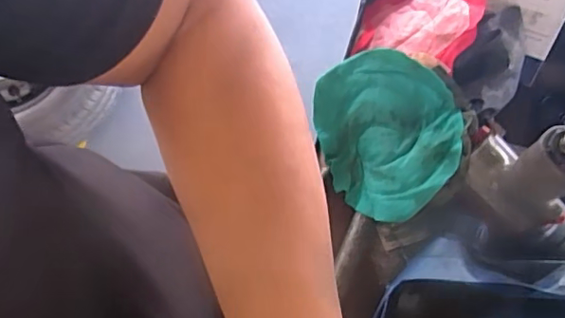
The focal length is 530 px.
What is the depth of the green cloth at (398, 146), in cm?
53.2
